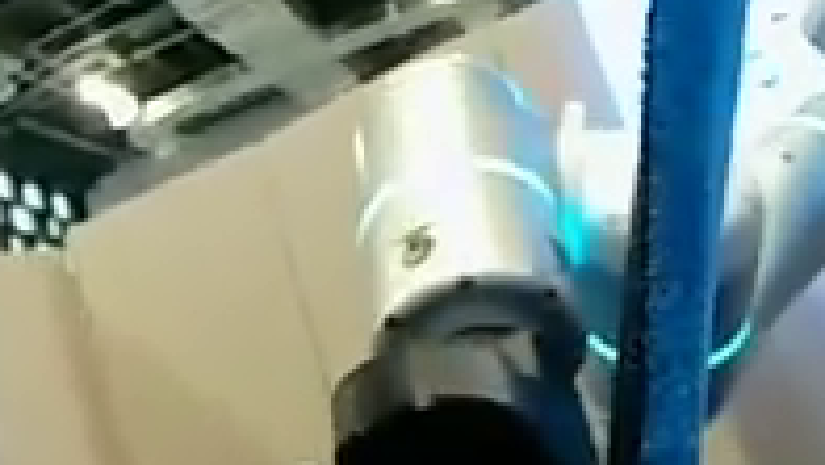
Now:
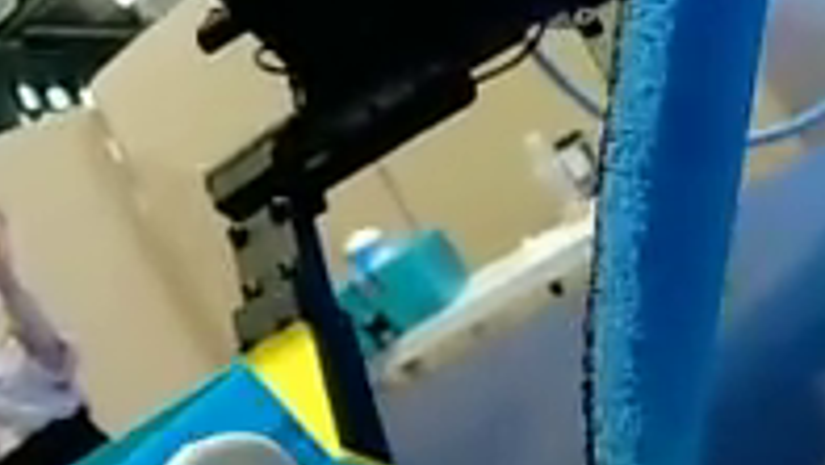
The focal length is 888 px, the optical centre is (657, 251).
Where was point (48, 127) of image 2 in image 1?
[20, 260]
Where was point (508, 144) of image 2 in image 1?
hidden
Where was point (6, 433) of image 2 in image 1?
out of view
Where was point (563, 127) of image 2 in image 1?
hidden
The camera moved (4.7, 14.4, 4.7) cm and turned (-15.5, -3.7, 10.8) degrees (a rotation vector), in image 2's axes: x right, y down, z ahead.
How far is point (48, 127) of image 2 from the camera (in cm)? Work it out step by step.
In image 1: (20, 260)
Lens distortion: too large to triangulate
Depth: about 234.6 cm
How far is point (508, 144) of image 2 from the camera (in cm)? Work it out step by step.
In image 1: hidden, so can't triangulate
Depth: about 226.1 cm
